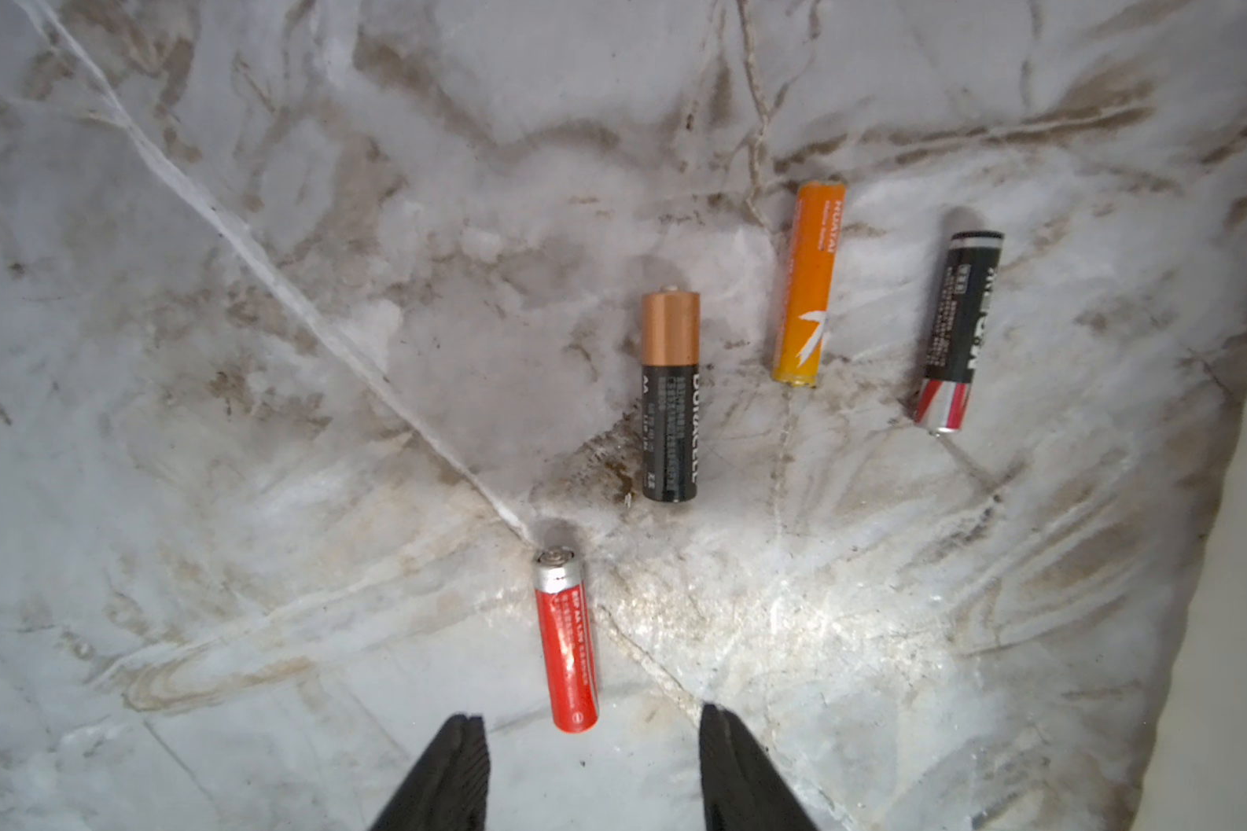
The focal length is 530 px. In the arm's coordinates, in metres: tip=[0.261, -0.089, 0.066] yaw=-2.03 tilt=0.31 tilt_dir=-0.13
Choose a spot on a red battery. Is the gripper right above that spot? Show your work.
Red battery: pixel (554, 569)
Spot straight below the gripper: (617, 588)
Gap right in the picture ≈ -0.017 m
Gap up in the picture ≈ 0.009 m
Picture right, in the arm's axes = (cos(yaw), sin(yaw)) = (cos(-2.03), sin(-2.03)) = (-0.443, -0.896)
Picture up, in the arm's axes = (-sin(yaw), cos(yaw)) = (0.896, -0.443)
Move = gap right × picture right + gap up × picture up = -0.017 × (-0.443, -0.896) + 0.009 × (0.896, -0.443) = (0.016, 0.011) m
New position = tip + move = (0.261, -0.089) + (0.016, 0.011) = (0.277, -0.078) m
Length of the move = √(0.016² + 0.011²) = 0.019 m
Lined up (within 0.02 m)? 0.019 < 0.02, so yes
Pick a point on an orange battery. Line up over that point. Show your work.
Orange battery: pixel (822, 196)
Spot straight below the gripper: (617, 588)
Gap right in the picture ≈ 0.047 m
Gap up in the picture ≈ 0.096 m
Picture right, in the arm's axes = (cos(yaw), sin(yaw)) = (cos(-2.03), sin(-2.03)) = (-0.443, -0.896)
Picture up, in the arm's axes = (-sin(yaw), cos(yaw)) = (0.896, -0.443)
Move = gap right × picture right + gap up × picture up = 0.047 × (-0.443, -0.896) + 0.096 × (0.896, -0.443) = (0.065, -0.085) m
New position = tip + move = (0.261, -0.089) + (0.065, -0.085) = (0.326, -0.174) m
Length of the move = √(0.065² + (-0.085)²) = 0.107 m
Lined up before the move (within 0.02 m)? 0.107 ≥ 0.02, so no
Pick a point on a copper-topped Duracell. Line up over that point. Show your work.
Copper-topped Duracell: pixel (670, 310)
Spot straight below the gripper: (617, 588)
Gap right in the picture ≈ 0.013 m
Gap up in the picture ≈ 0.072 m
Picture right, in the arm's axes = (cos(yaw), sin(yaw)) = (cos(-2.03), sin(-2.03)) = (-0.443, -0.896)
Picture up, in the arm's axes = (-sin(yaw), cos(yaw)) = (0.896, -0.443)
Move = gap right × picture right + gap up × picture up = 0.013 × (-0.443, -0.896) + 0.072 × (0.896, -0.443) = (0.059, -0.044) m
New position = tip + move = (0.261, -0.089) + (0.059, -0.044) = (0.320, -0.133) m
Length of the move = √(0.059² + (-0.044)²) = 0.074 m
Lined up before the move (within 0.02 m)? 0.074 ≥ 0.02, so no
